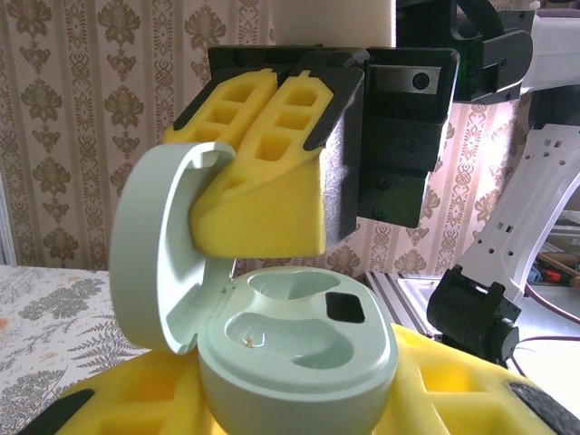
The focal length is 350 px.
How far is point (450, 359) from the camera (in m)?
0.07
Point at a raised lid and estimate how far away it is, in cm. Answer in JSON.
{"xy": [154, 254], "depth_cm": 5.9}
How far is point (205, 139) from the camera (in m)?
0.11
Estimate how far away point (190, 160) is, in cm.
7.1
